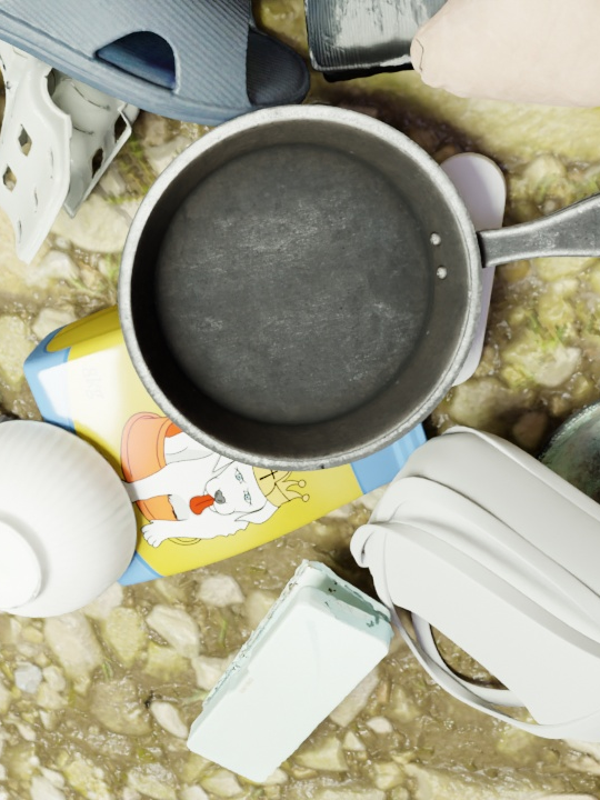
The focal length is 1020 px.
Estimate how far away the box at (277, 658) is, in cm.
68.8
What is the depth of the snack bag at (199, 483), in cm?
61.6
